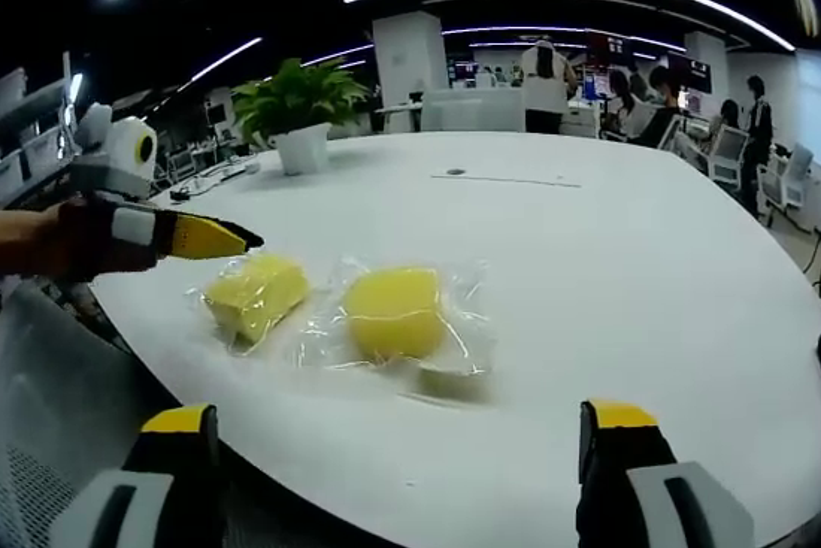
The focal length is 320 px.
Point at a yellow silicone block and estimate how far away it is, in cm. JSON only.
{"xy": [391, 305], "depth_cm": 22.4}
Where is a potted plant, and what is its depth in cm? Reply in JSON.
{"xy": [288, 111], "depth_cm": 69.1}
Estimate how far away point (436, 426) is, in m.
0.18
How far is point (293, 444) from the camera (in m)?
0.18
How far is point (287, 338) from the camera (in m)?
0.27
